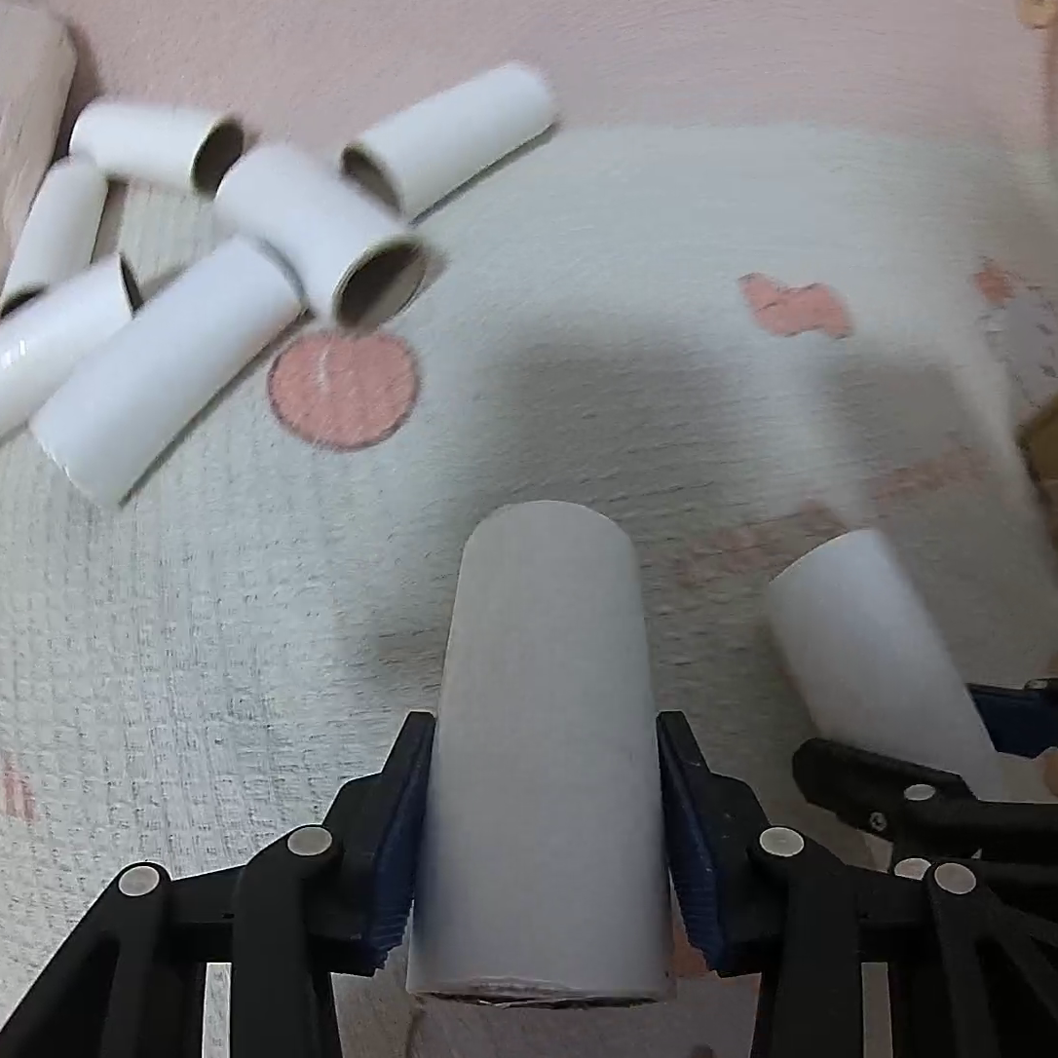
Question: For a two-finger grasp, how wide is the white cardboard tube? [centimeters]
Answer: Approximately 4.1 cm

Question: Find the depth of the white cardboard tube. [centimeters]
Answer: Approximately 9.7 cm

